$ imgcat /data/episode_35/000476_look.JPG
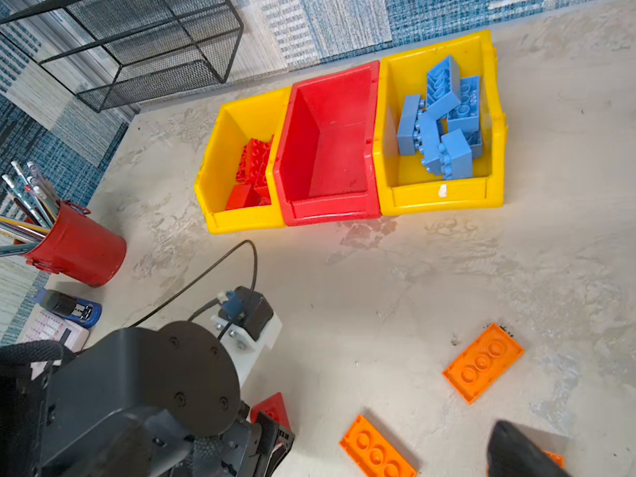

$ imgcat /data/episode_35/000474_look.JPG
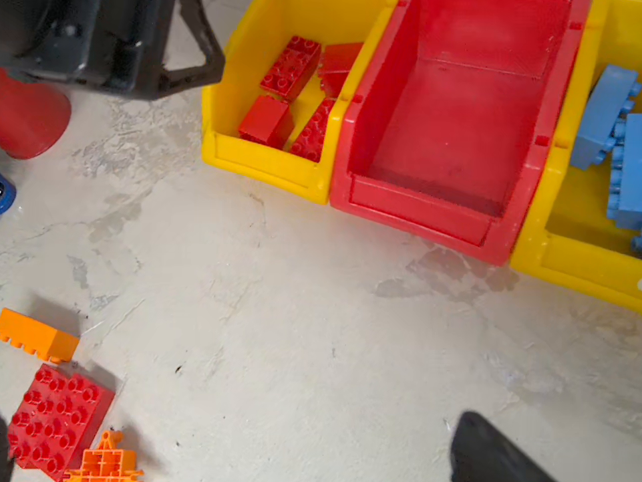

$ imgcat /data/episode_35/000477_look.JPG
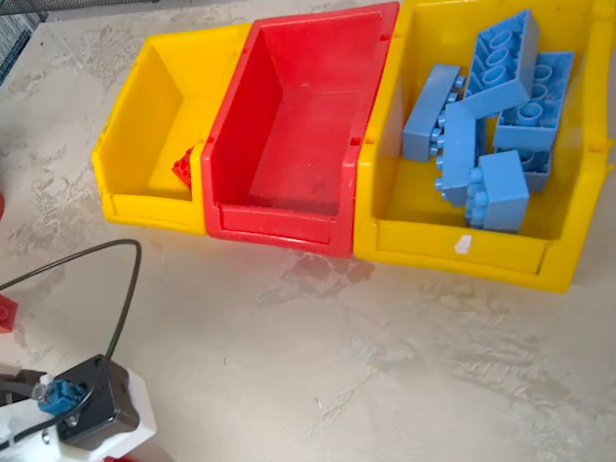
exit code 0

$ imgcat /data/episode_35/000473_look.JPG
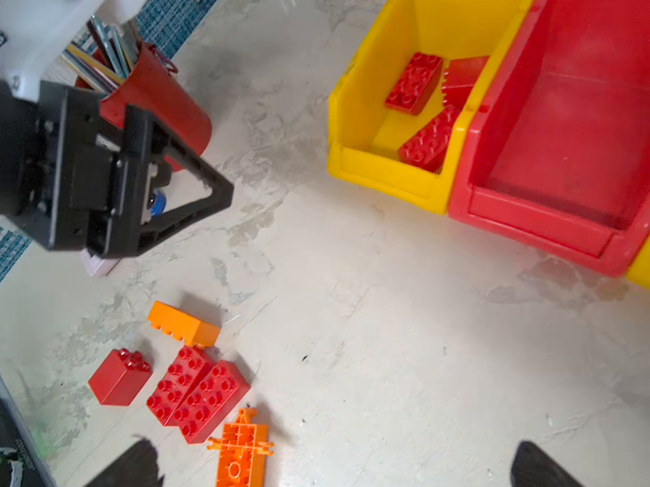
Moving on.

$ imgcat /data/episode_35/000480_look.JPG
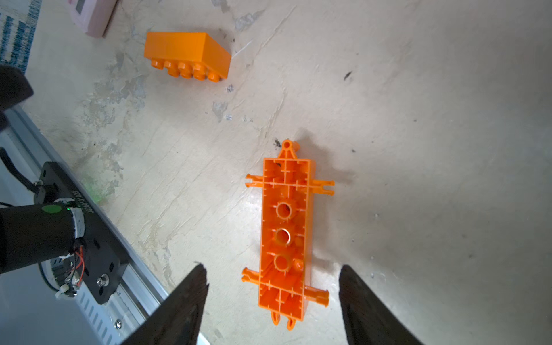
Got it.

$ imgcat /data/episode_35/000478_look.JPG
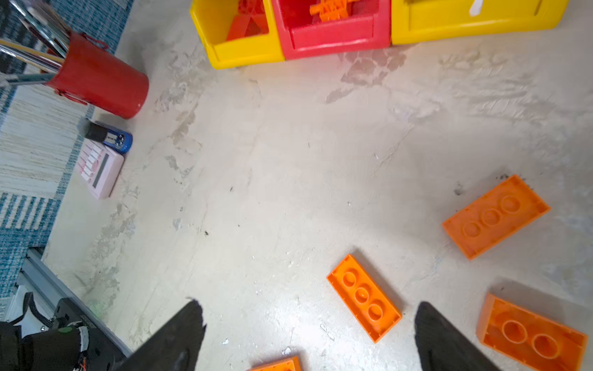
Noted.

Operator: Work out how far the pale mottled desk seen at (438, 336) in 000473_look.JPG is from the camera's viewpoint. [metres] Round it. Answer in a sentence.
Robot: Along the camera's viewing axis, the pale mottled desk seen at (438, 336) in 000473_look.JPG is 0.28 metres out.
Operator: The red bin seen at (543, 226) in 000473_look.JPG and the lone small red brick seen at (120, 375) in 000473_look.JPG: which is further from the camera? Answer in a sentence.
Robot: Of the two, the red bin seen at (543, 226) in 000473_look.JPG and the lone small red brick seen at (120, 375) in 000473_look.JPG, the farther is the lone small red brick.
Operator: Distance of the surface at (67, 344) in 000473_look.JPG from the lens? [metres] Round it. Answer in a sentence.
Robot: Looking through the camera, the surface at (67, 344) in 000473_look.JPG is about 0.43 metres away.
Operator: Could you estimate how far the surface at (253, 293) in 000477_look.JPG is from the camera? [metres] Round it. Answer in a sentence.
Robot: Looking through the camera, the surface at (253, 293) in 000477_look.JPG is about 0.39 metres away.
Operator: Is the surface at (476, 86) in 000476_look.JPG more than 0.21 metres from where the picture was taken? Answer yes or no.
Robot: Yes
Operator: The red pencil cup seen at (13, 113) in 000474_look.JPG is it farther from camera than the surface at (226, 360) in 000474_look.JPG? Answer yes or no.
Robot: Yes
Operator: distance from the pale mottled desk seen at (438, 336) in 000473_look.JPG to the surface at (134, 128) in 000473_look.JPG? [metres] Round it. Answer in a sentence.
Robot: A straight line from the pale mottled desk seen at (438, 336) in 000473_look.JPG to the surface at (134, 128) in 000473_look.JPG would be 0.24 metres long.
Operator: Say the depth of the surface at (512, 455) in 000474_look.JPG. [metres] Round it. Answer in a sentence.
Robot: The camera sees the surface at (512, 455) in 000474_look.JPG at a depth of 0.09 metres.
